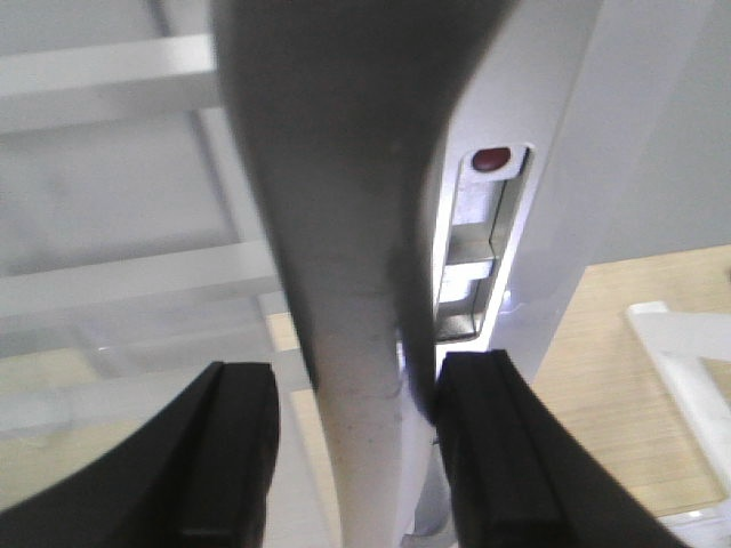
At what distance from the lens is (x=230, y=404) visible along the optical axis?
0.324 ft

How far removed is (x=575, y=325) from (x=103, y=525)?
1.18 meters

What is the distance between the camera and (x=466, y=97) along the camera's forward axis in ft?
0.56

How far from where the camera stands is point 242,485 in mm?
82

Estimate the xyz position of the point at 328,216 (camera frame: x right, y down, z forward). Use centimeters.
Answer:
(-0.3, -0.4, 6.8)

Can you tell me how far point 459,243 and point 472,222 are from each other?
12 mm

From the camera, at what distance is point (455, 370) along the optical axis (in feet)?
0.34

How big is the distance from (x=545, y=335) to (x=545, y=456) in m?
0.23

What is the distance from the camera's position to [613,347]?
1.11 meters

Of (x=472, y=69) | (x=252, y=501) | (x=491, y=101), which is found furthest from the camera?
(x=491, y=101)

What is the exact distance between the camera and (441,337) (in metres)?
0.27

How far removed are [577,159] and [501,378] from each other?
129mm

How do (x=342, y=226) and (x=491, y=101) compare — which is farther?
(x=491, y=101)

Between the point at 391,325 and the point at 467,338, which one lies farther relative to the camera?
the point at 467,338

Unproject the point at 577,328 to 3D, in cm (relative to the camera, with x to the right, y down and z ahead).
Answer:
(44.3, 15.5, 114.0)

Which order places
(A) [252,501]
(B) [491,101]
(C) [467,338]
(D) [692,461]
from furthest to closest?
(D) [692,461], (C) [467,338], (B) [491,101], (A) [252,501]

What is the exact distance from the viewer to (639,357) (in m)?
1.09

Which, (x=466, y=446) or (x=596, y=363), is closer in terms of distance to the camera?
(x=466, y=446)

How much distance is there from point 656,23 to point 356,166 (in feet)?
0.48

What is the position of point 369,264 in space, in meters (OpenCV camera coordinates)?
(0.002, 0.002, 0.076)

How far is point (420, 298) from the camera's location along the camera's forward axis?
0.289 ft

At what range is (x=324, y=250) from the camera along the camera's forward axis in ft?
0.24

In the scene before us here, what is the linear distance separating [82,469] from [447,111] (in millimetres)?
66
